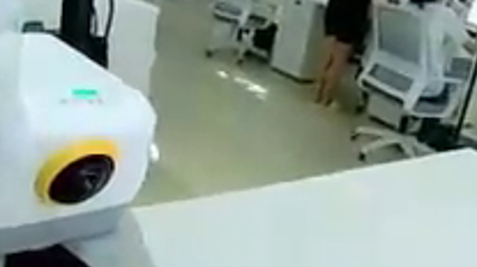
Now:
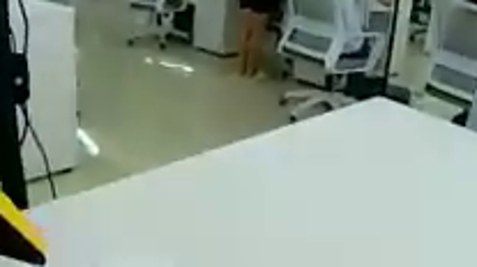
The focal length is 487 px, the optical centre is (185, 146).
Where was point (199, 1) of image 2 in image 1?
[282, 21]
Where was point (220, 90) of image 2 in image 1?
[292, 116]
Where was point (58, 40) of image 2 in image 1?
[139, 39]
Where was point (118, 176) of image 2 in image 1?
[185, 195]
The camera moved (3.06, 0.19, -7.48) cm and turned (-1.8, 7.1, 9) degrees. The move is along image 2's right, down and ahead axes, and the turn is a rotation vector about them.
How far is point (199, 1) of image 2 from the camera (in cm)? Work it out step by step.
Match in image 1: (282, 21)
Lens distortion: too large to triangulate
Depth ≈ 438.4 cm
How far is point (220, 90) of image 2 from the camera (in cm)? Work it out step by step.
Match in image 1: (292, 116)
Lens distortion: small
Without the rotation = (292, 116) rotated by (1.8, -7.1, -9) degrees = (223, 90)
Disparity in x = 223 − 220 = 3 px, too small to triangulate
Depth ≈ 348.5 cm
